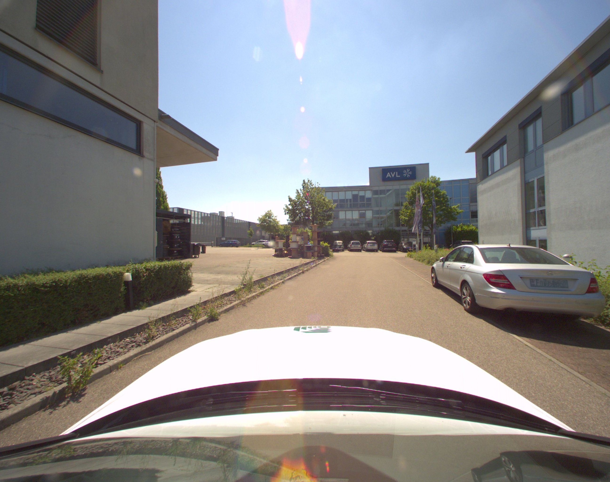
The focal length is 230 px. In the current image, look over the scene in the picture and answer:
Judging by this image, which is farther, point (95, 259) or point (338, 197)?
point (338, 197)

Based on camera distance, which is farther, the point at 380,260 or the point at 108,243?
the point at 380,260

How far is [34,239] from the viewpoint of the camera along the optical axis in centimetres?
411

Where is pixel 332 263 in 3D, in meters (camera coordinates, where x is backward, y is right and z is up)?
(-16.54, 1.66, -1.68)

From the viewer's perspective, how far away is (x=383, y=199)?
1684 inches

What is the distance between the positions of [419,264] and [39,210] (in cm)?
1615

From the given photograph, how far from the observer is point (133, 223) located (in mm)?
5859

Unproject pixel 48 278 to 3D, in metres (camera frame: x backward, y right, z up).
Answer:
(-3.38, -3.87, -0.57)

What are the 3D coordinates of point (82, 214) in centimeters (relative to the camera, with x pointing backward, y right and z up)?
(-480, -477, 51)

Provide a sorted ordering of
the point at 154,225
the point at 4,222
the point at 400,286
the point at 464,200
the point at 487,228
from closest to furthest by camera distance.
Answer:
the point at 4,222
the point at 154,225
the point at 400,286
the point at 487,228
the point at 464,200

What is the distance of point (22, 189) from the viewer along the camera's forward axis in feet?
13.0

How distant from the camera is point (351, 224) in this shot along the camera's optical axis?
137 ft

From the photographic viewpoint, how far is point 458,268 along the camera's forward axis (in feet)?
17.9

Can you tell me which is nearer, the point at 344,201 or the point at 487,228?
the point at 487,228

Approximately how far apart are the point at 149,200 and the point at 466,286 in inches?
324

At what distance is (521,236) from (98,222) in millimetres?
18946

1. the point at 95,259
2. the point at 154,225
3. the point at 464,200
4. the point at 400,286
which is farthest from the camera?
the point at 464,200

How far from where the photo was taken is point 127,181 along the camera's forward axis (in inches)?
225

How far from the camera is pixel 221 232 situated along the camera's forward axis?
68.9 meters

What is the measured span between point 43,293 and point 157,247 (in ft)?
10.9

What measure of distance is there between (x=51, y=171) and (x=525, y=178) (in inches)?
769

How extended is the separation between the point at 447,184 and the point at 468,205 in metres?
4.70

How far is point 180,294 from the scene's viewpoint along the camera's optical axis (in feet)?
19.4
